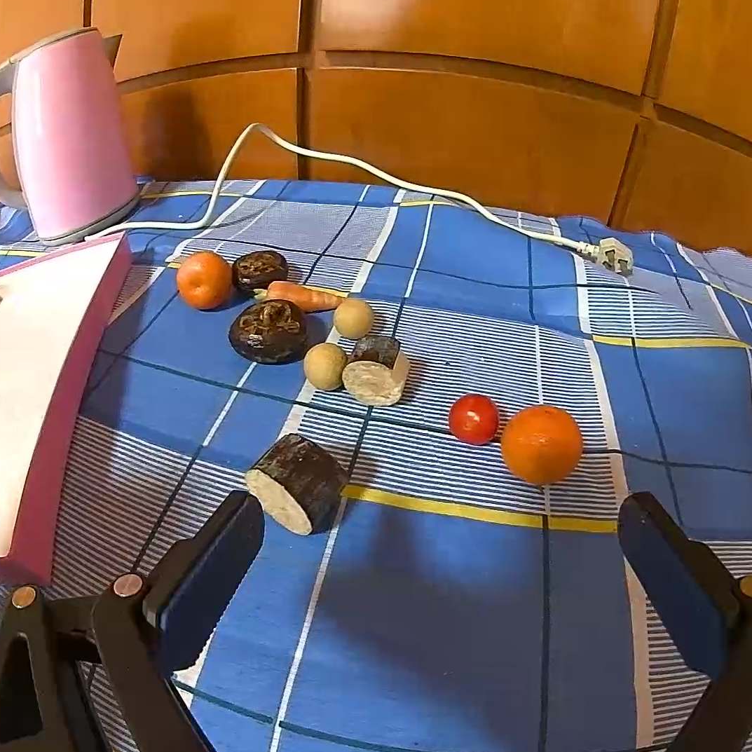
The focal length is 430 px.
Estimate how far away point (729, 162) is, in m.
0.399
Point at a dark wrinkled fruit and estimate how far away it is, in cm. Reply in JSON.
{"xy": [261, 273], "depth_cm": 28.2}
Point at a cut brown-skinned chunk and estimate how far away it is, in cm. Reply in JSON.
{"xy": [374, 369], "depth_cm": 21.6}
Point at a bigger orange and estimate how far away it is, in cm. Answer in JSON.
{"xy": [541, 443], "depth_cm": 18.7}
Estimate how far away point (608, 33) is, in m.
0.332
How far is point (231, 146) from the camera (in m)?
0.454
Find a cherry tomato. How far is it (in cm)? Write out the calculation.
Location: (472, 418)
Opposite edges: (448, 419), (499, 419)
Size in the image = 499 - 448 = 51 px
Actual size ~ 2.6 cm
Depth = focal length * actual size / size in the image = 430 * 2.6 / 51 = 21.9 cm
